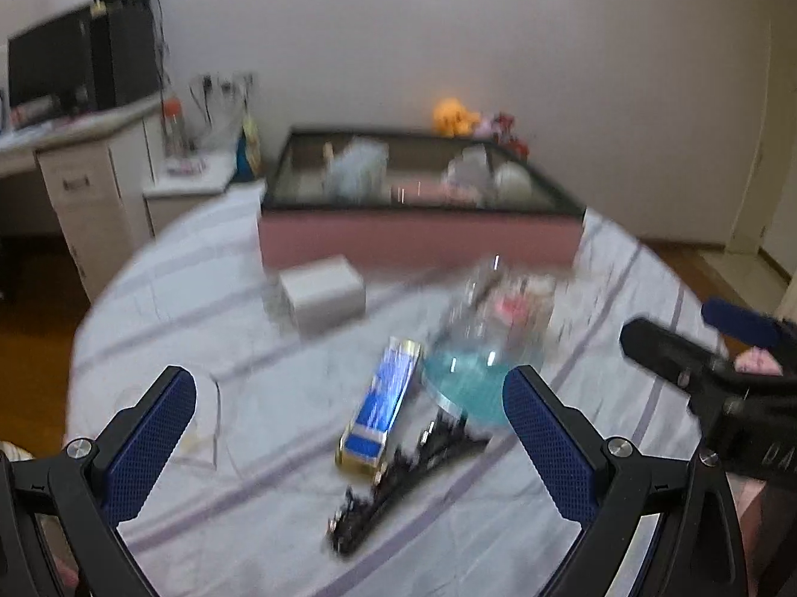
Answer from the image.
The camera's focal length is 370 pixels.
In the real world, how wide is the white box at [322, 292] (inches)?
2 in
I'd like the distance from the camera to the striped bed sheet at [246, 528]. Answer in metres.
0.12 m
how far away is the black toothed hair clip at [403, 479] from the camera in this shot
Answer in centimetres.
14 cm
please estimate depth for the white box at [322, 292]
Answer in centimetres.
23 cm
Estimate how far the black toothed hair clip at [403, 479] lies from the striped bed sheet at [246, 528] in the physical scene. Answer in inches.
3 in
